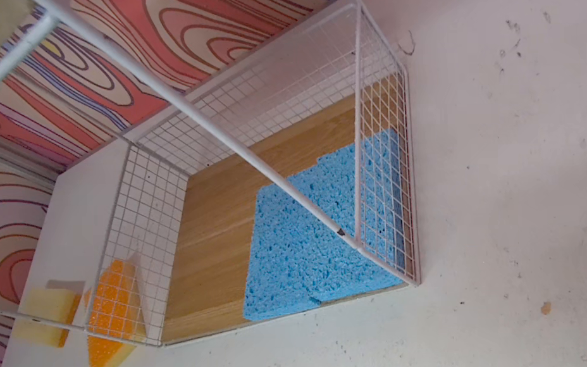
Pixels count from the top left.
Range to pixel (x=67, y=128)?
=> As far as I can tell, pixel (x=67, y=128) is 85.4 cm from the camera.
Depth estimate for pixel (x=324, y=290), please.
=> From where the picture was taken, pixel (x=324, y=290) is about 32.1 cm away.
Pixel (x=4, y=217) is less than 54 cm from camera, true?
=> No.
